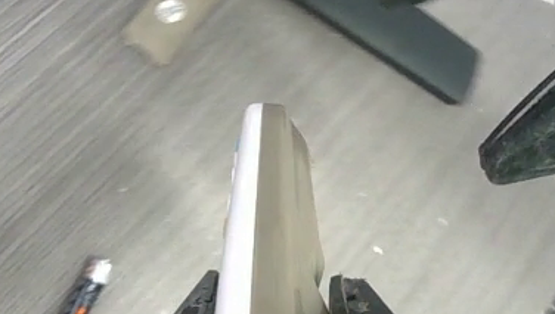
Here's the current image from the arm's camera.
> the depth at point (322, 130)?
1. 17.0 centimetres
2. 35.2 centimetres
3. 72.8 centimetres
2. 35.2 centimetres
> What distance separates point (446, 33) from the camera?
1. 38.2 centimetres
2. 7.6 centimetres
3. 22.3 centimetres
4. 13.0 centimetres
1. 38.2 centimetres
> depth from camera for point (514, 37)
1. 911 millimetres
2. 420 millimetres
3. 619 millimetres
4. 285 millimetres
2. 420 millimetres
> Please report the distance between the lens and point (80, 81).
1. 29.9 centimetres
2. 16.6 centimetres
1. 29.9 centimetres
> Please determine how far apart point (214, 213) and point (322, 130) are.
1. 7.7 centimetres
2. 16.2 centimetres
1. 7.7 centimetres
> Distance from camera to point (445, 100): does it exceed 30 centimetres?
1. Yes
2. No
1. Yes
